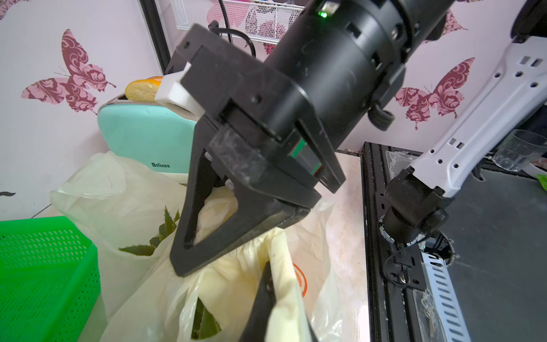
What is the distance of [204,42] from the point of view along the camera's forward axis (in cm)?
7.4

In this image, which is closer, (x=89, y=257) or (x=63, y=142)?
(x=89, y=257)

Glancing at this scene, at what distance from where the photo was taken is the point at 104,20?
0.505 m

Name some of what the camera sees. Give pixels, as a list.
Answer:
- pineapple (161, 234)

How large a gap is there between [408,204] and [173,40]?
80.4 centimetres

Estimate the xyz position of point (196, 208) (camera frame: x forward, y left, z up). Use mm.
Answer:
(104, 43, -23)

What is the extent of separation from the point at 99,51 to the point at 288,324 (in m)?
0.732

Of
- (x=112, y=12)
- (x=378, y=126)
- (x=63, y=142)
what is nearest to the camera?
(x=378, y=126)

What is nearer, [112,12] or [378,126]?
[378,126]

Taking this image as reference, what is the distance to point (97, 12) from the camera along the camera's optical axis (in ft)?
1.594

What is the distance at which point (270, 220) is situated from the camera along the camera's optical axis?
0.263 ft

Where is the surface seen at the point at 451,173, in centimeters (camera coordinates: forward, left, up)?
(27.3, -25.2, -1.4)

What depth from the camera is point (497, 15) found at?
0.398 m

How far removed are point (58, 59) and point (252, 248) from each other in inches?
25.77

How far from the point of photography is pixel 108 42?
524mm

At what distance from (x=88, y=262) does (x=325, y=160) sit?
354 mm

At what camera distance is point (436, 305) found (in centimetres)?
31.1

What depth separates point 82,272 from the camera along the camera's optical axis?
0.827ft
